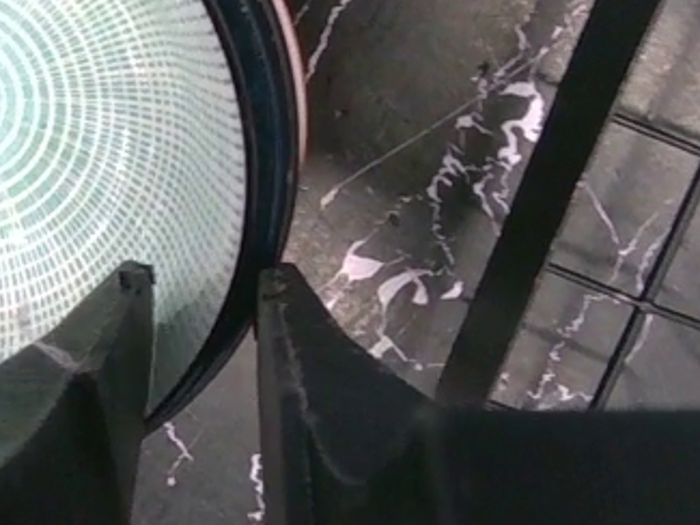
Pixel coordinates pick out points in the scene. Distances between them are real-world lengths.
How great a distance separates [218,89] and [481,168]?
0.116 m

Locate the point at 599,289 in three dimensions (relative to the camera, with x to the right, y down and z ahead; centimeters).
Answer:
(6.0, 0.6, 23.9)

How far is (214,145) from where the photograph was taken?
13.8 centimetres

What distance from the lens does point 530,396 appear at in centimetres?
25.0

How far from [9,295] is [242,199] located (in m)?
0.058

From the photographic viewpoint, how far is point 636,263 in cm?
23.7

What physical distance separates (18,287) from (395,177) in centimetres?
10.3

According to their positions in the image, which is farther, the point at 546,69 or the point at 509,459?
the point at 546,69

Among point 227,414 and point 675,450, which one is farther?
point 227,414

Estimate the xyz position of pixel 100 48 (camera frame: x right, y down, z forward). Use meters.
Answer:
(-0.042, -0.036, 0.152)

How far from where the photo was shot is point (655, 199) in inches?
9.12

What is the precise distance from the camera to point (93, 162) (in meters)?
0.161

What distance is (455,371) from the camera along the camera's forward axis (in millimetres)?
240

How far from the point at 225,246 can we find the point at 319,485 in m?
0.098

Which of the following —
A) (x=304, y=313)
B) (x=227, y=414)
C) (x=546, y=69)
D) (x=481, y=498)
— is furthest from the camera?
(x=227, y=414)

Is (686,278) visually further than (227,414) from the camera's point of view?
No

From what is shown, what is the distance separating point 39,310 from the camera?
16.3cm

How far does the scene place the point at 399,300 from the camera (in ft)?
0.803

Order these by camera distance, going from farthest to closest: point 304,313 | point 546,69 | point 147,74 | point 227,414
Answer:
point 227,414 > point 546,69 > point 147,74 > point 304,313

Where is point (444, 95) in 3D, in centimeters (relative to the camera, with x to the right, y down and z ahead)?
(2.3, -4.1, 22.8)

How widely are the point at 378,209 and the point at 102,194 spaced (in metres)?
0.092

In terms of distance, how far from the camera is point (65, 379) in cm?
9.2

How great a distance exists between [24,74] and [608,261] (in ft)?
0.484
